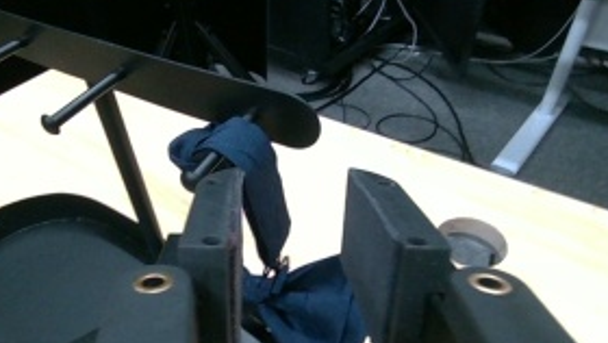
> Which is nearest the camera out of the surface at <422, 144> and the surface at <437, 59>? Return JSON.
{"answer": "surface at <422, 144>"}
> Along the viewing direction, how far away is the surface at <179, 31>, in m? Return JSON.
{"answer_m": 1.41}
> how far away is the surface at <224, 53> from the surface at <179, 31>
I need it in m. Return JSON.
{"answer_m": 0.16}
> whats closer to the camera the surface at <513, 202> or the surface at <546, 159>
Return JSON.
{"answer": "surface at <513, 202>"}
> Give me the depth of the surface at <580, 29>. I need it in m. Return JSON.
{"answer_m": 1.38}
> Tell me if the surface at <224, 53> is nearer to the camera than 1m. Return JSON.
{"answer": false}
> What's the straight distance from the surface at <546, 159> over to the surface at <422, 144>, in m? Return JSON.
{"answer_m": 0.34}
